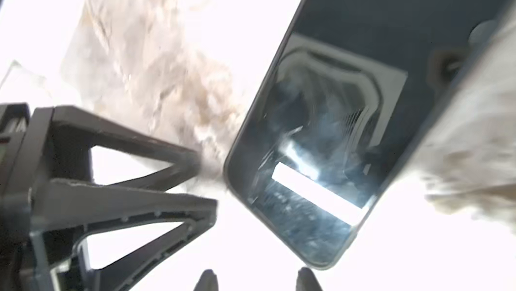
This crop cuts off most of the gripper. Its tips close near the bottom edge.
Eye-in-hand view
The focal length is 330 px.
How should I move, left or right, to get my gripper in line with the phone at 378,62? right
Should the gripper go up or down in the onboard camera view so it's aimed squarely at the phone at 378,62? up
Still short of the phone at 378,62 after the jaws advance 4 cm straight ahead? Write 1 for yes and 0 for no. 1
